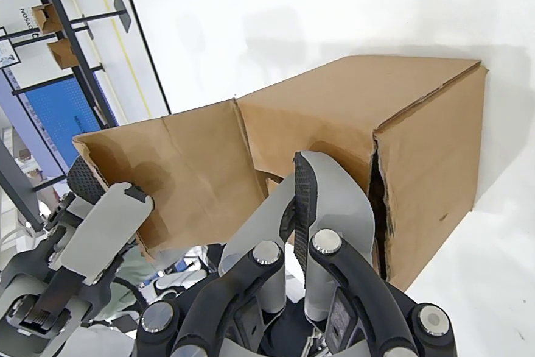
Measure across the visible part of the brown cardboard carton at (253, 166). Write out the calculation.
Actual size ≈ 19.7 cm
Endpoints: (85, 159), (476, 176)
Size in pixels = √((476 − 85)² + (176 − 159)²) = 391 px
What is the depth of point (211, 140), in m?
0.14
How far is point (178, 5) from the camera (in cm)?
30.5
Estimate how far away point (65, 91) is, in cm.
361.9
